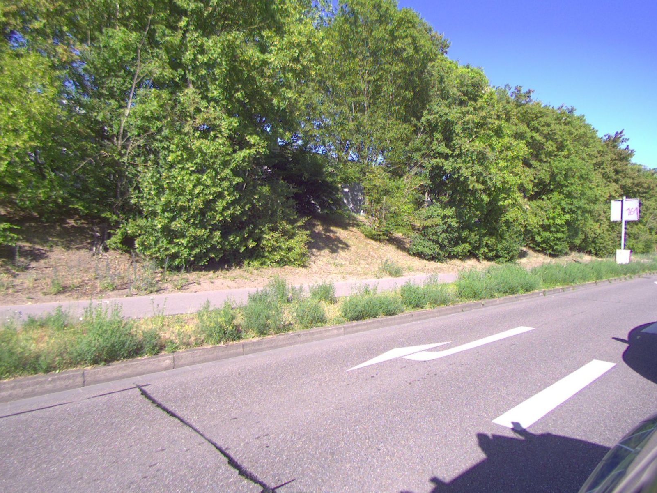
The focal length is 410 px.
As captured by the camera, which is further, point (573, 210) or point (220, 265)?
point (573, 210)

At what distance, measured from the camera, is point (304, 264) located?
13368 mm

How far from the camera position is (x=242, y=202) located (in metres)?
11.1

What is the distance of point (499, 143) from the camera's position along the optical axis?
18.2 metres

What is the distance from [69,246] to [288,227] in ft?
20.1

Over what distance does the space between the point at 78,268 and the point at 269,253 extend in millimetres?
5397

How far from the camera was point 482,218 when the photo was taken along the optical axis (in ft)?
74.3

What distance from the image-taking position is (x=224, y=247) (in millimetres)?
10958

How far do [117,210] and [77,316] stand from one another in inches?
275

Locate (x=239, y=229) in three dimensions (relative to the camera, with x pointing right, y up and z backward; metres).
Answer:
(-2.76, 0.52, -12.38)

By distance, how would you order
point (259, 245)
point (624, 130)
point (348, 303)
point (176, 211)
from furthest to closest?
point (624, 130) > point (259, 245) > point (176, 211) > point (348, 303)

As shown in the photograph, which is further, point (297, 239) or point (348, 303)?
point (297, 239)

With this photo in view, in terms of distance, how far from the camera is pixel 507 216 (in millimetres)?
21637

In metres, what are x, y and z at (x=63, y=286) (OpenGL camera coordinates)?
(-5.40, -0.78, -7.99)

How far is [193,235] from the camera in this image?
999 centimetres

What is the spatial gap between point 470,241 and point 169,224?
15631 mm

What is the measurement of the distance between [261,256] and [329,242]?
4446 mm

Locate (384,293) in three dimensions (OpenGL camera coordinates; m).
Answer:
(1.24, -1.01, -9.22)

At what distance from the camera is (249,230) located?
1215 centimetres

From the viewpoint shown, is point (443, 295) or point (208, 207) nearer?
point (443, 295)

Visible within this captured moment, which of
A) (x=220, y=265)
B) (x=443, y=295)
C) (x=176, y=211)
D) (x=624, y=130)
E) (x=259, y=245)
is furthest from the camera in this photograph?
(x=624, y=130)

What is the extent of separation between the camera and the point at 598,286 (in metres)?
16.4

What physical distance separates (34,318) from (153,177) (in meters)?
4.79
